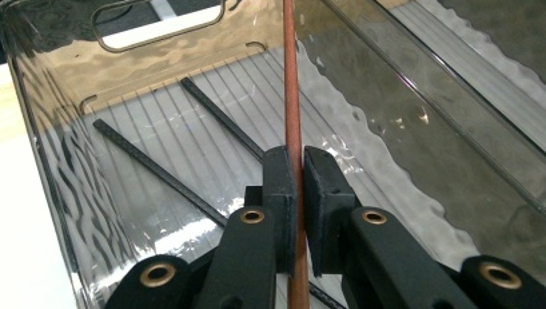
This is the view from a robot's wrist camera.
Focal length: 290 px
real distance the spot at pixel (0,218) to the spot at pixel (38,46): 9.9 cm.
range to the spot at pixel (0,218): 16.1 cm.
straight-line distance the spot at pixel (431,210) to the spot at pixel (150,12): 21.7 cm.
